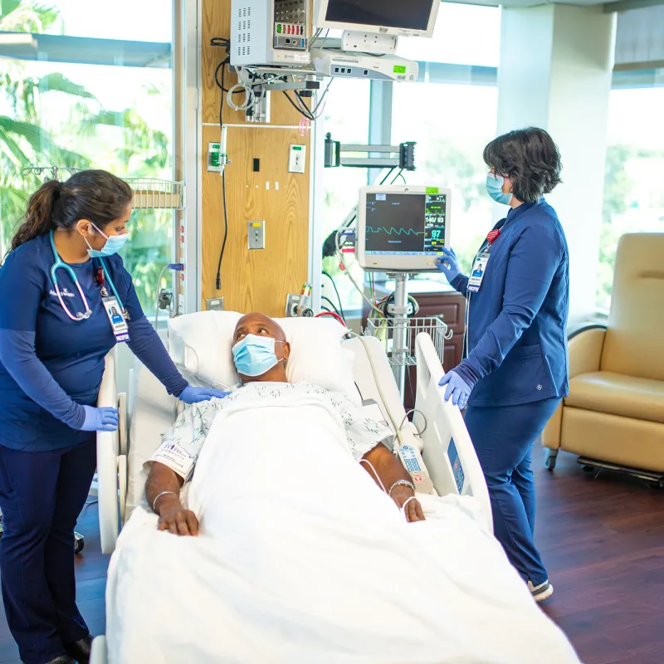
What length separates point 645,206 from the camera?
15.3ft

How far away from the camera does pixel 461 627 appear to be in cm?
147

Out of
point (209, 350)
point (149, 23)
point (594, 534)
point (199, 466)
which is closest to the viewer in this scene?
point (199, 466)

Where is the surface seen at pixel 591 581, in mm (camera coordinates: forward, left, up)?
(2719, -912, -877)

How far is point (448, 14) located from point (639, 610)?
11.2 ft

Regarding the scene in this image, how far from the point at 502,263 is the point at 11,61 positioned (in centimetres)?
251

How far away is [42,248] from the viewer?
188 cm

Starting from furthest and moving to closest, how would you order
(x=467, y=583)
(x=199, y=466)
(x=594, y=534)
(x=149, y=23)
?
(x=149, y=23), (x=594, y=534), (x=199, y=466), (x=467, y=583)

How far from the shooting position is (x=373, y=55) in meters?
2.73

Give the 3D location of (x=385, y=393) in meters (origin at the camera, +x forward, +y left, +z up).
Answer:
(2.73, -0.19, -0.22)

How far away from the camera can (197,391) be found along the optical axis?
2359 millimetres

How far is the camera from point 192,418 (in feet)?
7.33

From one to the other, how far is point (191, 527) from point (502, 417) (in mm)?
1071

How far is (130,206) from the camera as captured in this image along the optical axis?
6.56ft

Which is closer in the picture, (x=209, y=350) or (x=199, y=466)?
(x=199, y=466)

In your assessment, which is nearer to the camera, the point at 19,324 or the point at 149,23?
the point at 19,324

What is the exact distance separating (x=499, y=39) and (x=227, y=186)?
2.40 m

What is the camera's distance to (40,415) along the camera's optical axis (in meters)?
1.96

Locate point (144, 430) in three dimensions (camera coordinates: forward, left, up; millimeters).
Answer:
(2369, 574, -302)

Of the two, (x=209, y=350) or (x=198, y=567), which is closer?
(x=198, y=567)

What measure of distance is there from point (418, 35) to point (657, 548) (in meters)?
2.12

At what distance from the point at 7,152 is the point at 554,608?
3006mm

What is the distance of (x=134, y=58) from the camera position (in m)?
3.74
